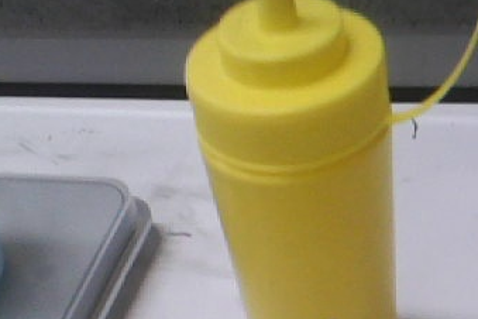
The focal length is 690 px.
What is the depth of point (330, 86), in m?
0.20
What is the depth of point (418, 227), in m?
0.38
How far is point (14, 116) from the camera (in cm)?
51.3
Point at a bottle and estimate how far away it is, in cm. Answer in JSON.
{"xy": [288, 92], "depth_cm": 19.6}
